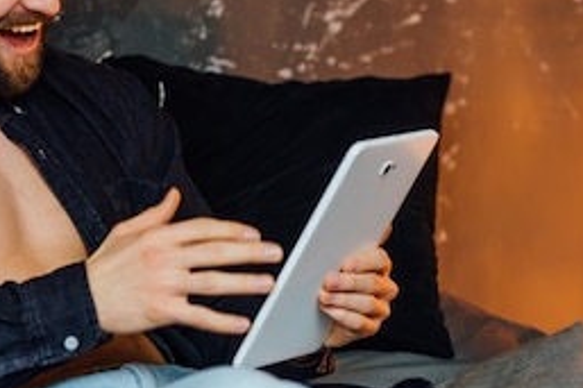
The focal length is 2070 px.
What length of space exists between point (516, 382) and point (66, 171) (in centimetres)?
57

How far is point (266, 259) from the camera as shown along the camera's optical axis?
1.90 m

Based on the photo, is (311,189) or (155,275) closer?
(155,275)

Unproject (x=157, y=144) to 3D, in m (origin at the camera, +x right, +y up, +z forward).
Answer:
(-0.16, 0.06, 2.49)

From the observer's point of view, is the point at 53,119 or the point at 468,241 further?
the point at 468,241

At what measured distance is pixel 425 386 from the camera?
7.04ft

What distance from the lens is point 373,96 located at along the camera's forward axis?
2837 millimetres

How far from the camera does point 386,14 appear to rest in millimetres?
3252

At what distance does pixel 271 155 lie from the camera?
9.03ft

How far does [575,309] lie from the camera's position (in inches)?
140

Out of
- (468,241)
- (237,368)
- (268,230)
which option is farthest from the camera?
(468,241)

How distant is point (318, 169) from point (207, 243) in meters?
0.83

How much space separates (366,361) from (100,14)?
0.67 meters

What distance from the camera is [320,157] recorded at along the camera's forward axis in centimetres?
274

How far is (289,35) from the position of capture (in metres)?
3.15

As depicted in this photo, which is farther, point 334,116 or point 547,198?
point 547,198

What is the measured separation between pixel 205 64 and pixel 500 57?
0.56 m

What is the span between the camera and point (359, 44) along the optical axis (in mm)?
3229

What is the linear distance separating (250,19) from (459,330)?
0.60 meters

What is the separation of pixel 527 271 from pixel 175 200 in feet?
5.29

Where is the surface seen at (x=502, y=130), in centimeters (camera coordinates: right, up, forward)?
(35, 10, 341)

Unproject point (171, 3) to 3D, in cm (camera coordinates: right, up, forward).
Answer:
(-18, 28, 302)

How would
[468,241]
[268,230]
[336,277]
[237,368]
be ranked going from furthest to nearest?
[468,241], [268,230], [336,277], [237,368]
